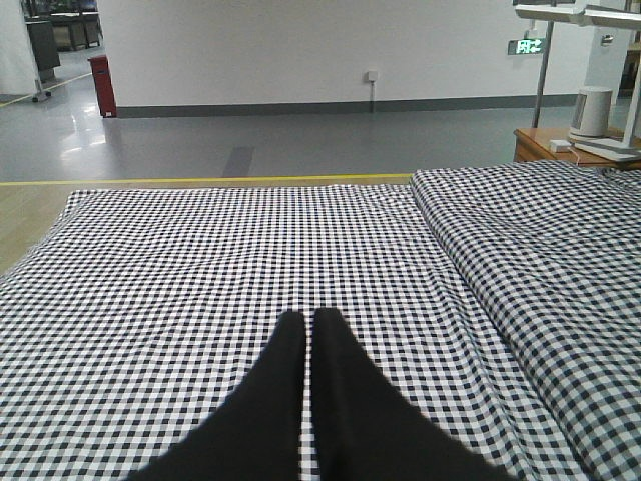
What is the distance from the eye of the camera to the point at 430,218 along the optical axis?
1220 mm

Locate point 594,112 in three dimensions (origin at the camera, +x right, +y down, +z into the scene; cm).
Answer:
(104.2, -38.9, 181.2)

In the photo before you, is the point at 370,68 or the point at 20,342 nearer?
the point at 20,342

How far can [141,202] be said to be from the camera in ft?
4.687

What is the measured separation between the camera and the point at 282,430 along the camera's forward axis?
0.229ft

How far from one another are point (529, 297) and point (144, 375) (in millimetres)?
621

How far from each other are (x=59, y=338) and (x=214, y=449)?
35.52 inches

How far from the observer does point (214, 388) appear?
0.734 meters

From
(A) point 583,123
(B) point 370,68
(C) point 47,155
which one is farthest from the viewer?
(B) point 370,68

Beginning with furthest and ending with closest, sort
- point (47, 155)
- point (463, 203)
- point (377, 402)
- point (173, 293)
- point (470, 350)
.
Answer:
point (47, 155) → point (463, 203) → point (173, 293) → point (470, 350) → point (377, 402)

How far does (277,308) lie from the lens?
926 millimetres

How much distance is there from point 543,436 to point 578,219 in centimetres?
57.4

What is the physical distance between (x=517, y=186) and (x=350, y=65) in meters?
3.277

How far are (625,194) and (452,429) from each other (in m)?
0.794

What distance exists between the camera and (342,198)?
1407 mm

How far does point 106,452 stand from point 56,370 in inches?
7.98

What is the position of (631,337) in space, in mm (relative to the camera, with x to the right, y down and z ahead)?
(457, 165, 704)

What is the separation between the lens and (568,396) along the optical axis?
0.645 metres

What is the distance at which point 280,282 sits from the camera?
101.0cm

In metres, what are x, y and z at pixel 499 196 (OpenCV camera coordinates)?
(0.474, -0.057, 1.227)

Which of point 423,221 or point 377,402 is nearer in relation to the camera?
point 377,402

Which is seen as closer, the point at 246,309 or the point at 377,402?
the point at 377,402

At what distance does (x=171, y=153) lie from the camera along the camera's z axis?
3.532 meters
